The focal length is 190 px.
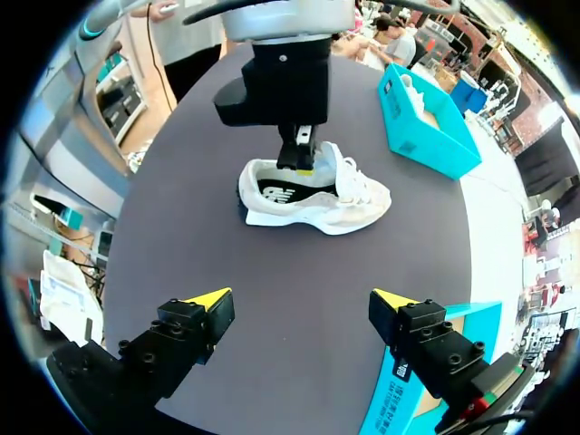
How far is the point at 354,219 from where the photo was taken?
327mm

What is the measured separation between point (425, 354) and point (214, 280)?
0.331 m

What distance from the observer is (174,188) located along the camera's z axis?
13.30 inches

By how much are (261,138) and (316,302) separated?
370mm

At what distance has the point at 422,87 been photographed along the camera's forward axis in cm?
50.0

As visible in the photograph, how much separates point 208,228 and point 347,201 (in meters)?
0.253

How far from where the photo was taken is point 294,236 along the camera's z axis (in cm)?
35.2

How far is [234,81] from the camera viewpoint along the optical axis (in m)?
0.153

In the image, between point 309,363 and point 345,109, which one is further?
point 345,109

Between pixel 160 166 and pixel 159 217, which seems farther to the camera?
pixel 160 166

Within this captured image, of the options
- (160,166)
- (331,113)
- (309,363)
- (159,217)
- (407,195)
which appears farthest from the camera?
(331,113)

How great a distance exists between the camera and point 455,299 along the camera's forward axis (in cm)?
36.9

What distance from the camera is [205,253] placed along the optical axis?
1.030 ft

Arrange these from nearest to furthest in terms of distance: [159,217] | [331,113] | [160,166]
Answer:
1. [159,217]
2. [160,166]
3. [331,113]

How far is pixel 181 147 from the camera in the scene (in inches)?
14.49

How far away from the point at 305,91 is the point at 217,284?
1.037ft

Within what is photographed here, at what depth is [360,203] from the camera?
0.315 m

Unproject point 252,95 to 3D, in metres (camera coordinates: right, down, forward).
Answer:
(-0.041, -0.103, 0.126)

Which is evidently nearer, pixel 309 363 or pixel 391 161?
pixel 309 363

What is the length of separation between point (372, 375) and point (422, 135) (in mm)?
572

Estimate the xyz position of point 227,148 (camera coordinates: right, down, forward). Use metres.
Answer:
(-0.171, -0.169, 0.385)

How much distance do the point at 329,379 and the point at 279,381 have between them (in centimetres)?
9.7

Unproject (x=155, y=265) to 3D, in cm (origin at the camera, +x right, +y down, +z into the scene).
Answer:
(-28.9, 8.3, 28.6)
